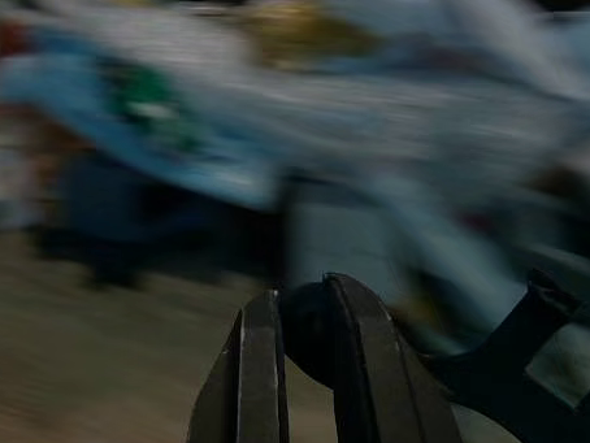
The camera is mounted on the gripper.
The actual distance between the point at (98, 296) and the point at (341, 305) is close to 8.2 inches.
The additional distance from the camera to the point at (341, 305), beyond the point at (248, 394), is 0.8 inches.
The distance from the camera to the point at (337, 389) is 3.4 inches.
The picture puts the point at (246, 424) at a depth of 2.7 inches.
Comparing the point at (252, 394) with the point at (98, 296), the object at greater depth is the point at (98, 296).
